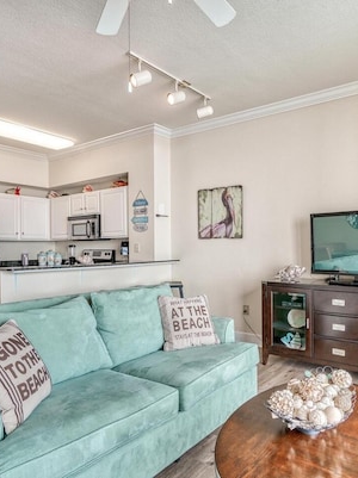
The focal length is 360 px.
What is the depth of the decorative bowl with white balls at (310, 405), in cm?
148.5
